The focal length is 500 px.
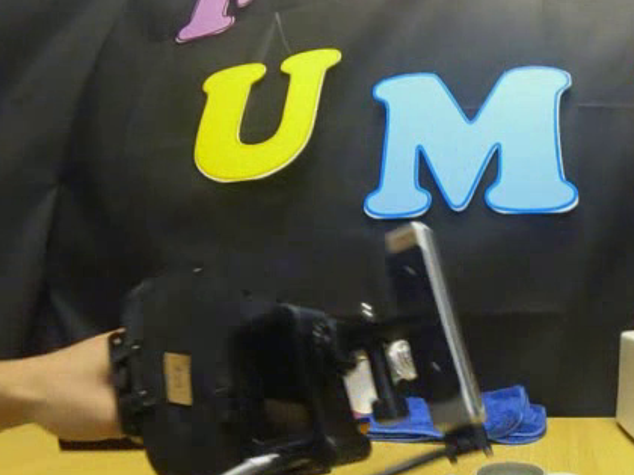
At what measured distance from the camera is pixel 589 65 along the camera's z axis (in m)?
0.715

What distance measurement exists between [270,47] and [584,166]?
714mm

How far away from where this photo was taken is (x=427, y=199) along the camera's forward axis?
0.783m

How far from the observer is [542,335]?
672mm

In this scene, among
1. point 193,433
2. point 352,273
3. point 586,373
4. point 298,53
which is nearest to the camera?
point 193,433

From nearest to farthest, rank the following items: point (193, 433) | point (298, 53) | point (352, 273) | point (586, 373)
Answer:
point (193, 433) < point (586, 373) < point (352, 273) < point (298, 53)

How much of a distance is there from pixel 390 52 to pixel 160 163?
53.1 cm

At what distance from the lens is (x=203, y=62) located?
41.57 inches

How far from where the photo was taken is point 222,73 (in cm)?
101.4

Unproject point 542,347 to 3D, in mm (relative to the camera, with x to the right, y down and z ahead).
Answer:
(344, 194, 669)

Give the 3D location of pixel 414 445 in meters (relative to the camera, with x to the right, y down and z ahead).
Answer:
(0.112, 0.308, 0.571)

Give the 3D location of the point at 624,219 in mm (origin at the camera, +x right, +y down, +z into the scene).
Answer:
(474, -45, 647)

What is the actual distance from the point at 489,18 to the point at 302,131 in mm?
429

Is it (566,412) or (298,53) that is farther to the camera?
(298,53)

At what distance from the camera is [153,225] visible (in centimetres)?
99.5

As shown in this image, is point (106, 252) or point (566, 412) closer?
point (566, 412)

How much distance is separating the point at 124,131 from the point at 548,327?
39.64 inches

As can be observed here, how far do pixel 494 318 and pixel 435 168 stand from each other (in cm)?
30.1

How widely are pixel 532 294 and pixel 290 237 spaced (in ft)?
1.421

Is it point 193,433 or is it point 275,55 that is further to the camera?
point 275,55

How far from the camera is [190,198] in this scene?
38.25 inches

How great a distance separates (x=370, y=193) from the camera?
2.707 ft

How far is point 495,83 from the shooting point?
2.546ft
